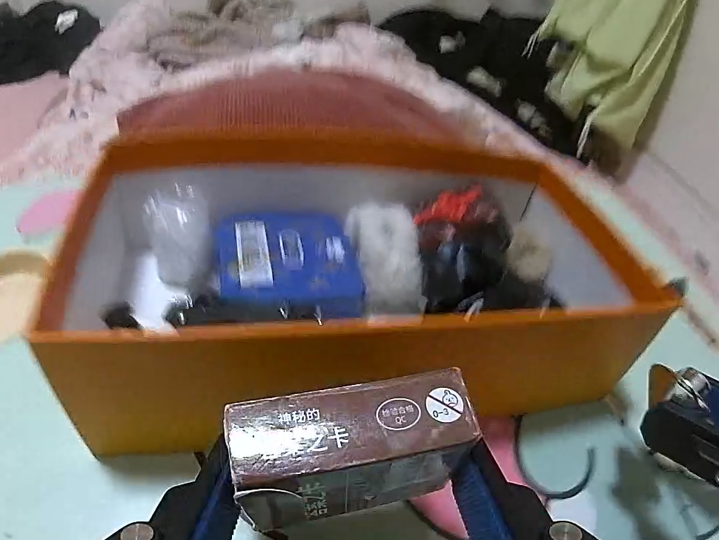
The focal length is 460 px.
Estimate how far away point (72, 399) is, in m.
0.13
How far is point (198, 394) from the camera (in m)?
0.14
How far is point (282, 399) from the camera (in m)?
0.10
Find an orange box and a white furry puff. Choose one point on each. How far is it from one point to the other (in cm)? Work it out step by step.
Orange box: pixel (133, 389), depth ≈ 12.9 cm
White furry puff: pixel (384, 235), depth ≈ 20.9 cm
Gap in the image plane ≈ 10.4 cm
Depth gap = 20.9 - 12.9 = 8.0 cm
Straight-line distance = √(gap in the image plane² + depth gap²) = √(10.4² + 8.0²) = 13.1 cm
